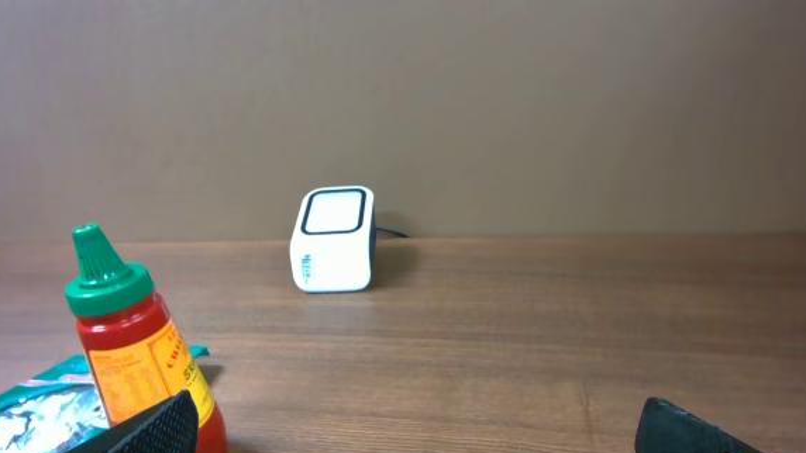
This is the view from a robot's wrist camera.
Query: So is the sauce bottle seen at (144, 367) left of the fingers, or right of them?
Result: Left
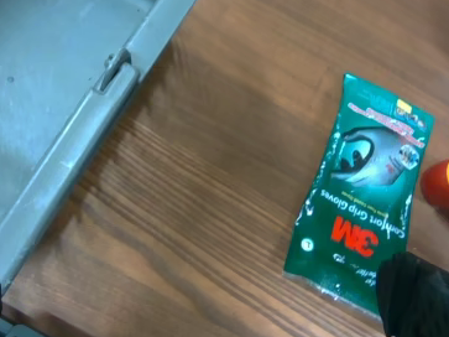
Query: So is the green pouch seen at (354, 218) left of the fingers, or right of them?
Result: Right
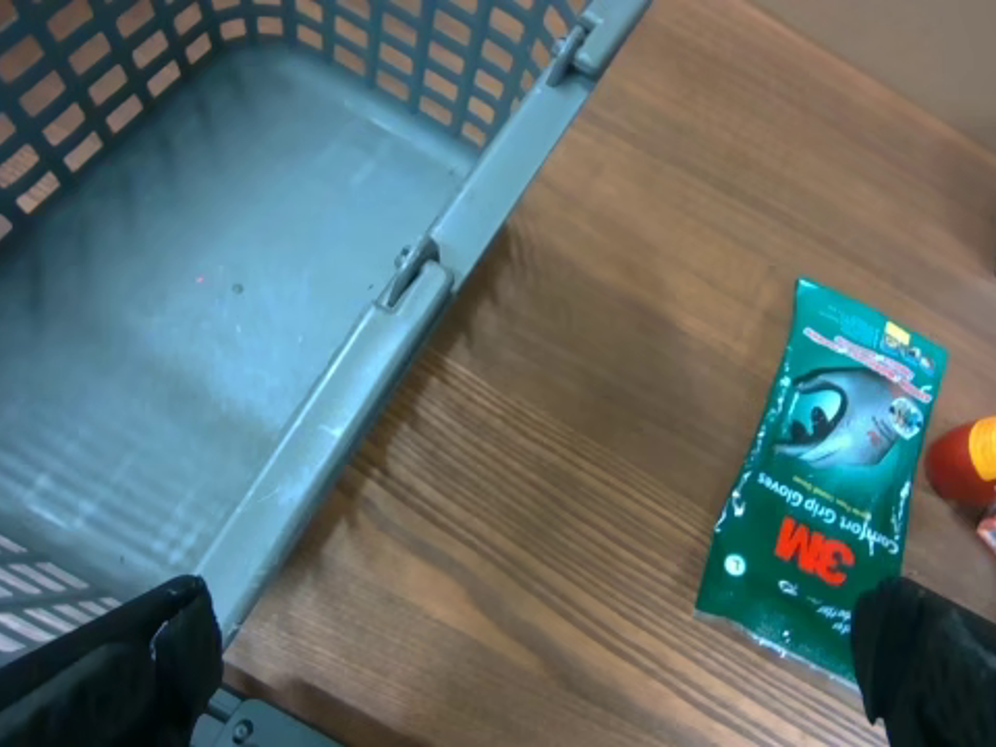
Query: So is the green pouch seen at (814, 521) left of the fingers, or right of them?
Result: Right
